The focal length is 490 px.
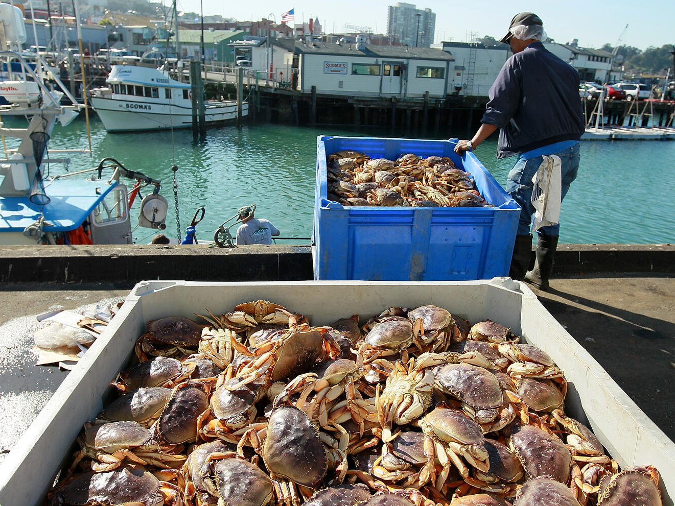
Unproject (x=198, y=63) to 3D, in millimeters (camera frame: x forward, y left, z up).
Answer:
(27287, 7843, 10718)

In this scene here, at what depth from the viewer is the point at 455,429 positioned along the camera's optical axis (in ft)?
6.67

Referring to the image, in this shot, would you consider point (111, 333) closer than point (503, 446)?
No

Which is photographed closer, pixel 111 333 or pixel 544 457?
pixel 544 457

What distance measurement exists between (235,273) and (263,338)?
219 cm

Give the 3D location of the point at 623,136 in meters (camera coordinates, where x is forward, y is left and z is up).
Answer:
(34.59, -20.20, 8.23)

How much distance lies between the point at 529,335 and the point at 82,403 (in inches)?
95.9

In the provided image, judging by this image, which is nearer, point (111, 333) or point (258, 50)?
point (111, 333)

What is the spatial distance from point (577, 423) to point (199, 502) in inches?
67.6

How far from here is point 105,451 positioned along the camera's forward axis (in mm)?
2018

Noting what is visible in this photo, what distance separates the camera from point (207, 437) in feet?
7.02

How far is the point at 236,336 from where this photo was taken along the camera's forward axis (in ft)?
9.52

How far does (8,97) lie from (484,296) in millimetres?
7052

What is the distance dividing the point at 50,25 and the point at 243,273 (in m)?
46.0

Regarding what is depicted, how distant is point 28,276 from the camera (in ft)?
14.5

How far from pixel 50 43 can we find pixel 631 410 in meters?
47.0

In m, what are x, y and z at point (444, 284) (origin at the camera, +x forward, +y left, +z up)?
(3.11, -0.68, -0.20)

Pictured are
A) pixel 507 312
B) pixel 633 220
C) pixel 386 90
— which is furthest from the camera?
pixel 386 90

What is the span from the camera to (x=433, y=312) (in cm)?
284

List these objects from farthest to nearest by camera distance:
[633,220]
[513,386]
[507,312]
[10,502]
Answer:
[633,220] > [507,312] > [513,386] > [10,502]

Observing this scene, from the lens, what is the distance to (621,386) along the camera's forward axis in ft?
10.6

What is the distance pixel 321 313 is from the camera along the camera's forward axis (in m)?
3.11

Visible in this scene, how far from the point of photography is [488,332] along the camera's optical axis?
9.41ft
